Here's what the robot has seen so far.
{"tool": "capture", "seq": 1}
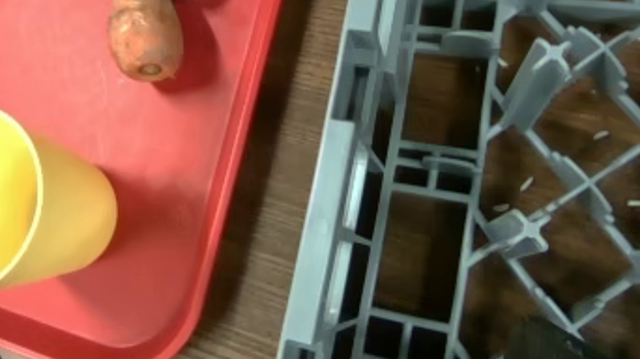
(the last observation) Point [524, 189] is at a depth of 0.272 m.
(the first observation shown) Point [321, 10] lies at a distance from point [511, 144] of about 0.109 m.
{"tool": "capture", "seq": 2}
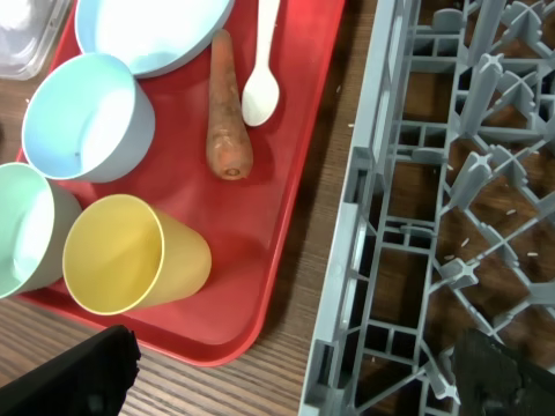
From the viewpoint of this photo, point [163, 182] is 0.340 m away.
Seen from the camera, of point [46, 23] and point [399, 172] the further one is point [46, 23].
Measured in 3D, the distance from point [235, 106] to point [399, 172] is 0.140 m.
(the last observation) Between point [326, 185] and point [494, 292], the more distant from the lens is point [326, 185].
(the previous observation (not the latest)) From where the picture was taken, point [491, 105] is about 0.263 m away.
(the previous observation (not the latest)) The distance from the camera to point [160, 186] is 0.298 m.
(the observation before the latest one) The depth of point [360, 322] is 0.258 m.
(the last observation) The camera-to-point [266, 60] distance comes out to 0.322 m.
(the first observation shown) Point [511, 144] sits 0.275 m from the camera.
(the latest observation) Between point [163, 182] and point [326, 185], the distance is 0.148 m.
